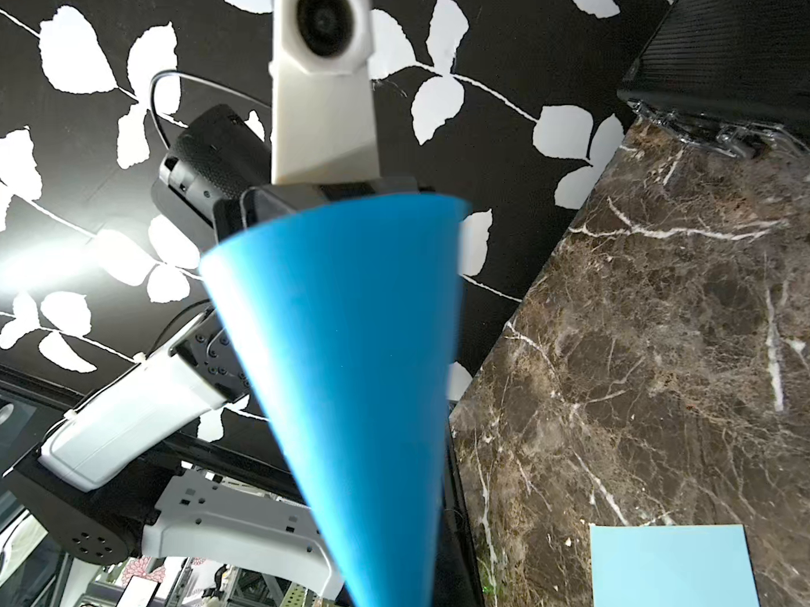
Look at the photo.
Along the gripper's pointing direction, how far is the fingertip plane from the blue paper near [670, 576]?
It's 9.7 centimeters.
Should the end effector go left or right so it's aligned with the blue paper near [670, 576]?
Hmm, right.
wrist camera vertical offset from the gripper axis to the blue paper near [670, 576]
Should be 18.9 centimeters down.
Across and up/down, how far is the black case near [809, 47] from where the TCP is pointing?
Move the gripper 26.0 centimeters to the right and 11.1 centimeters up.
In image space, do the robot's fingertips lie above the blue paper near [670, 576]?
Yes.
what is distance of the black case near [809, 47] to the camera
Depth: 25.7 centimeters.
